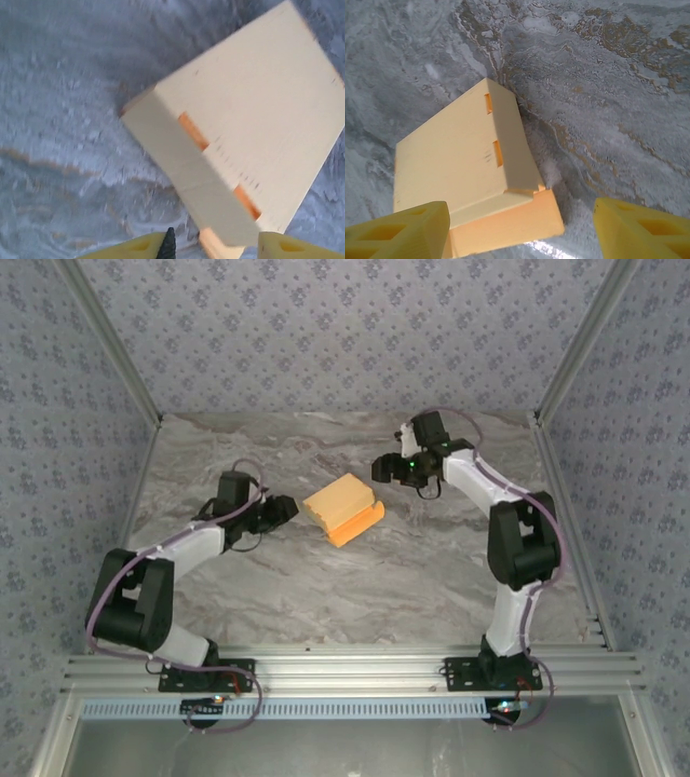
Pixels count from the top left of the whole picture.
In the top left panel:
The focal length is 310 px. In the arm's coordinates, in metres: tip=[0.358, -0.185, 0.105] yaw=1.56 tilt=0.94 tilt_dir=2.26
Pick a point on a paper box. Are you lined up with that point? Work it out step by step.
Paper box: at (260, 111)
Spot straight below the gripper: (87, 215)
Error right in the image ≈ 0.074 m
Error up in the image ≈ 0.056 m
Image right, in the arm's axes = (cos(yaw), sin(yaw)) = (cos(1.56), sin(1.56)) = (0.011, 1.000)
Image up, in the arm's axes = (-sin(yaw), cos(yaw)) = (-1.000, 0.011)
Move = error right × image right + error up × image up = 0.074 × (0.011, 1.000) + 0.056 × (-1.000, 0.011) = (-0.055, 0.075) m
Goal = tip + move = (0.358, -0.185) + (-0.055, 0.075) = (0.303, -0.110) m
Distance to move = √((-0.055)² + 0.075²) = 0.093 m
Lined up (within 0.02 m)? 0.093 ≥ 0.02, so no
